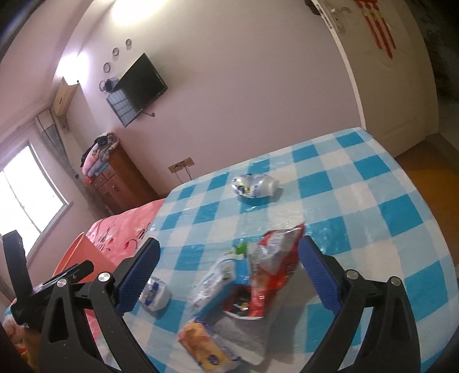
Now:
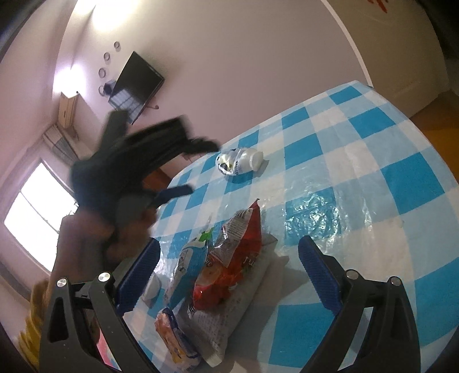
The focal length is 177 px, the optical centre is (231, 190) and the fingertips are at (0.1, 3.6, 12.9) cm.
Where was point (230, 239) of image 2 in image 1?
[280, 251]
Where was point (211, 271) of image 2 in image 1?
[261, 279]
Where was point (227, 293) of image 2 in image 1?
[274, 297]
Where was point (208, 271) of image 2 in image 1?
[259, 279]
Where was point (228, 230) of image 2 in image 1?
[279, 244]
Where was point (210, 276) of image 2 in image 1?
[262, 283]
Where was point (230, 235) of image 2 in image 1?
[280, 248]
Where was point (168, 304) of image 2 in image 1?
[198, 314]
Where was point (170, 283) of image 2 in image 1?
[204, 293]
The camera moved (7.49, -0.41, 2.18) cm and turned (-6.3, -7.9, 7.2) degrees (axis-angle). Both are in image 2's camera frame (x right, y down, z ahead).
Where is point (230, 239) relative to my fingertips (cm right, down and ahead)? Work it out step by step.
Same point in image 1: (280, 251)
Lens distortion: small
Without the rotation = (280, 251) rotated by (6.3, 7.9, -7.2) degrees = (312, 224)
Disparity in x = 312 − 230 = 82 px
Pixels from centre = 312 − 231 = 81 px
Depth = (focal length × move right − pixels from centre × move ahead) ÷ disparity = (177 × 7.49 − 81 × 2.18) ÷ 82 = (1325.73 − 176.58) ÷ 82 = 1149.15 ÷ 82 = 14.0 cm
Right of the camera = (x − centre x) × depth ÷ focal length = (230 − 231) × 14.0 ÷ 177 = -0.1 cm
Down from the camera = (y − centre y) × depth ÷ focal length = (239 − 190) × 14.0 ÷ 177 = 3.9 cm
From the fingertips = (right, down, depth) − fingertips = (-0.1, 3.9, 14.0) − (0.1, 3.6, 12.9) = (-0.2, 0.3, 1.1) cm
Would the fingertips close on that exact spot? maybe
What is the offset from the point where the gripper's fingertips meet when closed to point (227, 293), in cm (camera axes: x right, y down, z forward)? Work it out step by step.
Same point in image 1: (274, 297)
Lens distortion: too large to triangulate
Depth ≈ 12.5 cm
Right of the camera ≈ -0.3 cm
Down from the camera ≈ 8.3 cm
From the fingertips = (right, down, depth) − fingertips = (-0.3, 8.3, 12.5) − (0.1, 3.6, 12.9) = (-0.4, 4.7, -0.4) cm
Would the fingertips close on that exact spot? no
